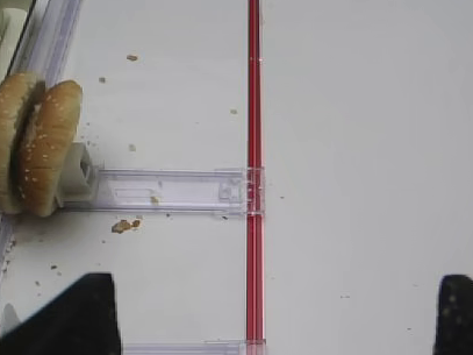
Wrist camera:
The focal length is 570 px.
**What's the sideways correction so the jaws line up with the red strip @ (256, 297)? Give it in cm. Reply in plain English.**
The side-to-side move that centers the gripper on the red strip @ (256, 297) is 1.3 centimeters left.

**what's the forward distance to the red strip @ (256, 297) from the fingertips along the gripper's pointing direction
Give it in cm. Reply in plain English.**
Along where the gripper points, the separation between its tips and the red strip @ (256, 297) is 20.3 centimeters.

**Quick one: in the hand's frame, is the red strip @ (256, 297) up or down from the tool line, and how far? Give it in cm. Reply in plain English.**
In the gripper's frame, the vertical correction needed to align with the red strip @ (256, 297) is 13.8 centimeters down.

